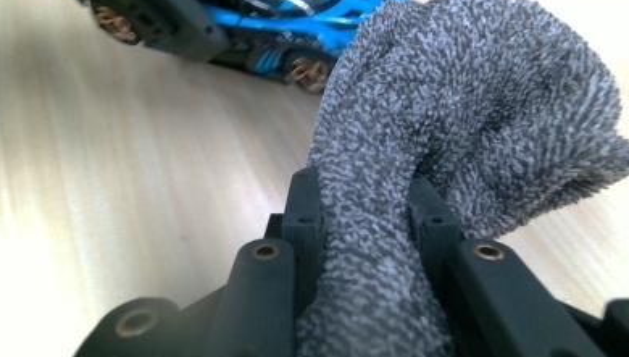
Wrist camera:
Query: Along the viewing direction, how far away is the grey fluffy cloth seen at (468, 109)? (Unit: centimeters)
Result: 9.4
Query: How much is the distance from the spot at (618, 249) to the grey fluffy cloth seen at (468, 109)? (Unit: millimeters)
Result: 124
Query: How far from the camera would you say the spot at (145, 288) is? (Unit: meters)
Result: 0.144
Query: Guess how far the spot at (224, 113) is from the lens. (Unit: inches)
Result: 7.3
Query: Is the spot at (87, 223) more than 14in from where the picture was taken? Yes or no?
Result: No.
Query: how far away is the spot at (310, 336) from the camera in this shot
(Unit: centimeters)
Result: 6.6
